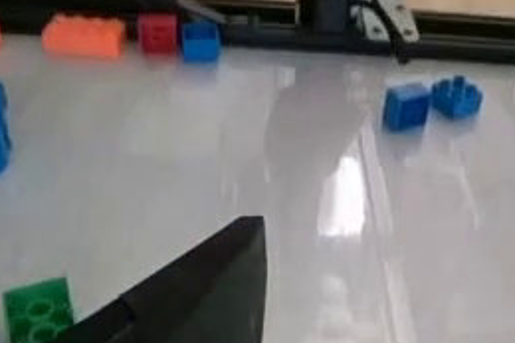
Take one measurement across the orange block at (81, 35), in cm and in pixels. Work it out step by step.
True size ≈ 6.9 cm
Endpoints: (44, 33), (125, 39)
Size in the image = sqrt((125 - 44)^2 + (39 - 33)^2) = 81 px
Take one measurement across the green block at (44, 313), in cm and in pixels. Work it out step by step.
True size ≈ 3.0 cm
Endpoints: (8, 323), (69, 308)
Size in the image = sqrt((69 - 8)^2 + (323 - 308)^2) = 63 px
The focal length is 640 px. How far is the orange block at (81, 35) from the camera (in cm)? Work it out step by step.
Depth = focal length * true size / size in the image = 640 * 6.9 / 81 = 54.5 cm
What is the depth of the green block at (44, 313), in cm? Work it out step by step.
Depth = focal length * true size / size in the image = 640 * 3.0 / 63 = 30.5 cm
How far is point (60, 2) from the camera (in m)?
0.61
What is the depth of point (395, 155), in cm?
49.4
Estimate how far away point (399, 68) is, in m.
0.60
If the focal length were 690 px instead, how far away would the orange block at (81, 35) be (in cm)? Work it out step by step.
Depth = focal length * true size / size in the image = 690 * 6.9 / 81 = 58.8 cm
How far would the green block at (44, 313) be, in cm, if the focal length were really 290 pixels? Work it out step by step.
Depth = focal length * true size / size in the image = 290 * 3.0 / 63 = 13.8 cm
